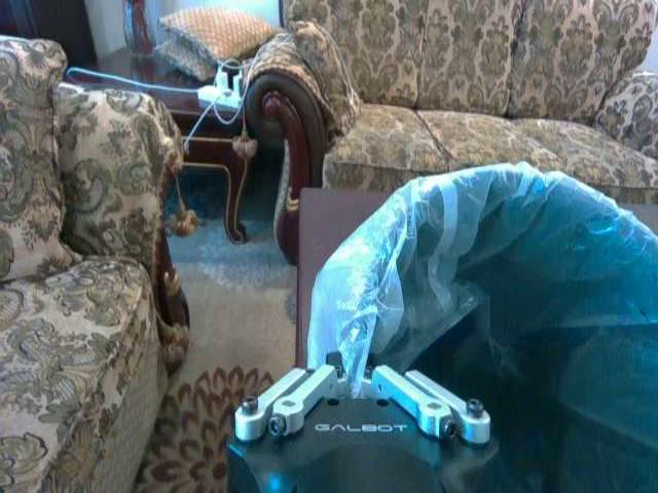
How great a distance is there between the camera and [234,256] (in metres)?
1.52

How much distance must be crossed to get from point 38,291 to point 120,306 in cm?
16.6

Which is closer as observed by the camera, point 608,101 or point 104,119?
point 104,119

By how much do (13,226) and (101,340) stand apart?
0.909 ft

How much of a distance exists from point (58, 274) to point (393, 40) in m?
1.61

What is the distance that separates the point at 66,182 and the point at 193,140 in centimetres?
65.1

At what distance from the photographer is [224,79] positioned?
4.521 ft

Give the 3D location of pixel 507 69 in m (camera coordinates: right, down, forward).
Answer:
(0.949, -0.740, 1.827)

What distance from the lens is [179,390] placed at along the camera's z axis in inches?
42.43

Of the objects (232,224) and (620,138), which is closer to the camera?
(232,224)

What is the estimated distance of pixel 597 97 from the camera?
1.87 m

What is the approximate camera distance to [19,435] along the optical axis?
19.93 inches

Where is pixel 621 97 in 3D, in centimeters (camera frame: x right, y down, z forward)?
(157.6, -62.5, 182.7)

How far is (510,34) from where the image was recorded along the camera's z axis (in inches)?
70.34

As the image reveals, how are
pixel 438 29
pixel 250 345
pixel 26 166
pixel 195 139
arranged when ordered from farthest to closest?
pixel 438 29 → pixel 195 139 → pixel 250 345 → pixel 26 166

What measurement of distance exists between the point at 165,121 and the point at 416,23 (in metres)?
1.38

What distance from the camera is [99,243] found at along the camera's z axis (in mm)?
792

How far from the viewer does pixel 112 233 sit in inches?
31.26

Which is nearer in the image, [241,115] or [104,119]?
[104,119]

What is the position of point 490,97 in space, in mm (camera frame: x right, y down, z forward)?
(866, -631, 1844)

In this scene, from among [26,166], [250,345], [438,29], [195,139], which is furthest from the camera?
[438,29]

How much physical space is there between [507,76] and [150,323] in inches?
76.20

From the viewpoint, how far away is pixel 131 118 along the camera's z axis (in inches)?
31.64
